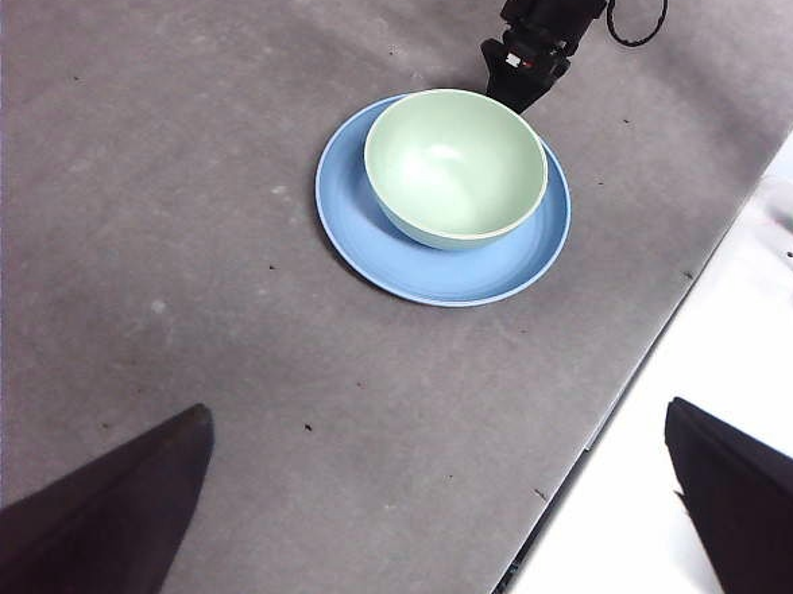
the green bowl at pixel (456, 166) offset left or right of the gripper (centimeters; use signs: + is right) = 1.1
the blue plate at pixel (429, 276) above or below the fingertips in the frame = above
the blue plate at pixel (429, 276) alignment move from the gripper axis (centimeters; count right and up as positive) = (-1.0, -9.4)
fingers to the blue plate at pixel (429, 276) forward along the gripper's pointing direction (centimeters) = 32.6
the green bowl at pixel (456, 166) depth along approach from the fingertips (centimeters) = 40.3
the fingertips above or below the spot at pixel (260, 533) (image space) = above
